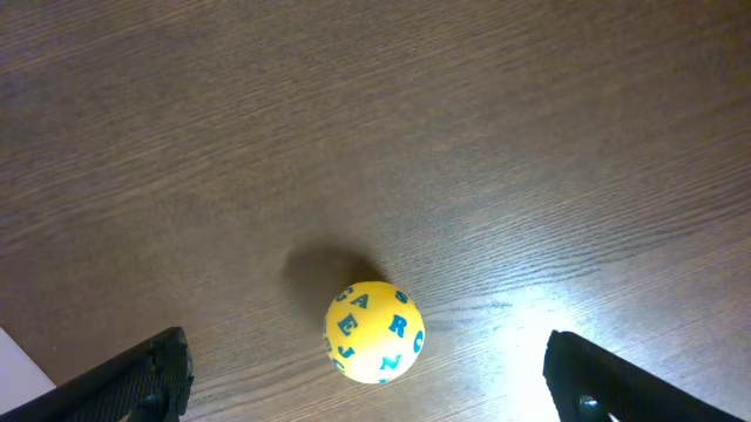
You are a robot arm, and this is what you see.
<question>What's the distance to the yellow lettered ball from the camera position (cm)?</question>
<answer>22.7 cm or so.</answer>
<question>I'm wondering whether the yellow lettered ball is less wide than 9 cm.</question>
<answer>Yep.</answer>
